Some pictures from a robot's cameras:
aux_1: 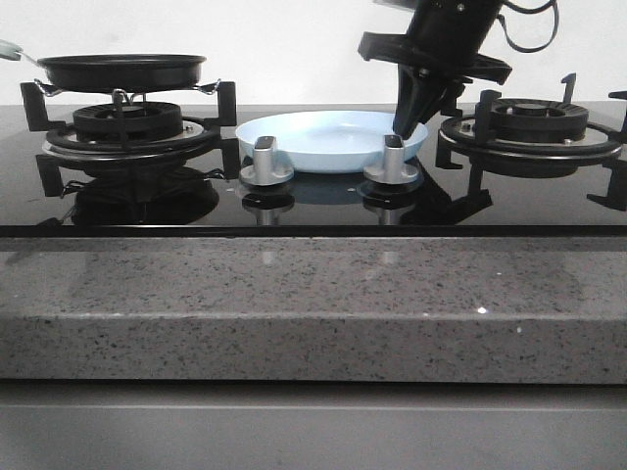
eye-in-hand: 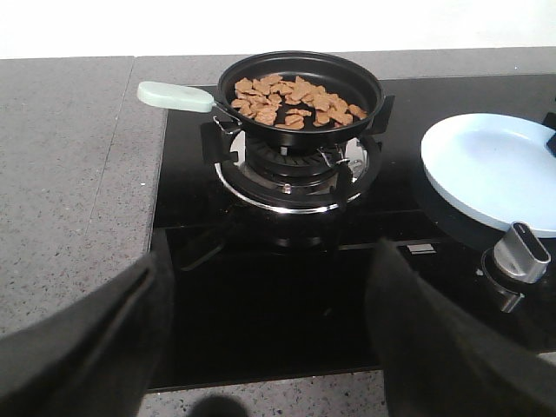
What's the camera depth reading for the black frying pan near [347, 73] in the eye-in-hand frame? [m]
0.460m.
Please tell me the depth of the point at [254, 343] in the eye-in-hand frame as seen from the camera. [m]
0.316m.
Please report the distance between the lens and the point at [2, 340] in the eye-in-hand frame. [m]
0.069m.
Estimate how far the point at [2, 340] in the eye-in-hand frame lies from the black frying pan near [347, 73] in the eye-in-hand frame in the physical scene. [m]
0.435m.
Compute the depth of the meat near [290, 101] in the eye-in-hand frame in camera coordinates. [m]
0.433m.
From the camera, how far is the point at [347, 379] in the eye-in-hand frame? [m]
0.302m.
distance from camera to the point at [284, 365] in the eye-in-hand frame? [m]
0.305m.
